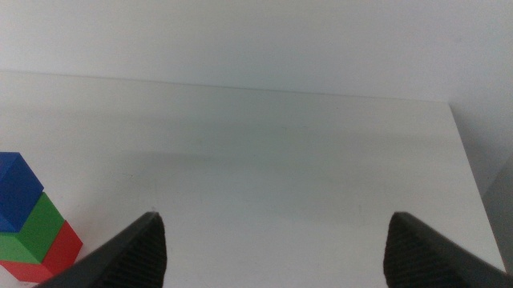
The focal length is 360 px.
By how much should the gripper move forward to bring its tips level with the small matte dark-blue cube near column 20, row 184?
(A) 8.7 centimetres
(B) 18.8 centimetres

B

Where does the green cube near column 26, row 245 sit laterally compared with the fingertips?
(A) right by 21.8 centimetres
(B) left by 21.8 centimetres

B

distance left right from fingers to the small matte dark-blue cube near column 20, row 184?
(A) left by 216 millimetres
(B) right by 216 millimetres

A

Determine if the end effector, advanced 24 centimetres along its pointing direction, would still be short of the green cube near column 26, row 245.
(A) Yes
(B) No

B

